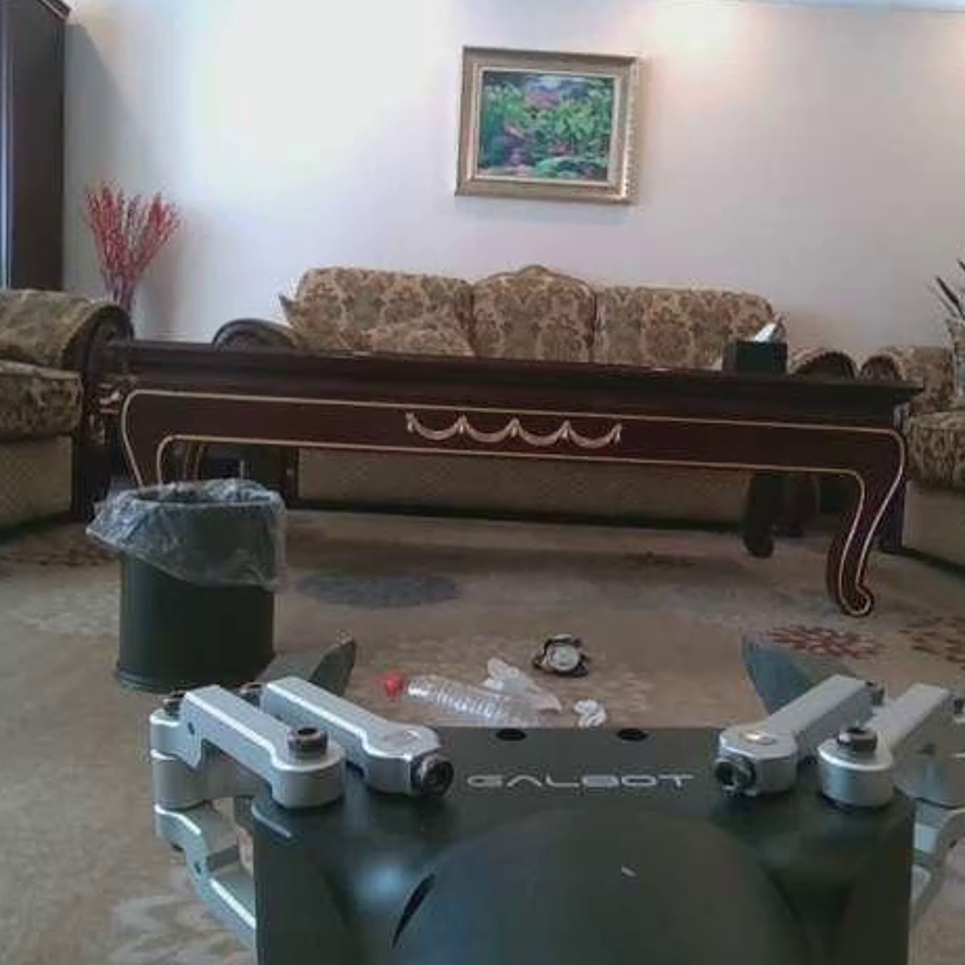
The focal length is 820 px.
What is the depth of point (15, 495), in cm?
204.9
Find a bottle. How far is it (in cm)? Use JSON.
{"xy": [482, 704], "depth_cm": 110.2}
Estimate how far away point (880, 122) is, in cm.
368.4
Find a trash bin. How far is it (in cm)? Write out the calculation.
Pixel: (197, 545)
Opposite edges: (121, 592), (280, 577)
Span in pixels = √((280 − 121)² + (592 − 577)²) = 160 px
Real span ≈ 21.0 cm
Depth = focal length × real span / span in pixels = 820 × 21.0 / 160 = 107.6 cm
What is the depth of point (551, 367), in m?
1.649
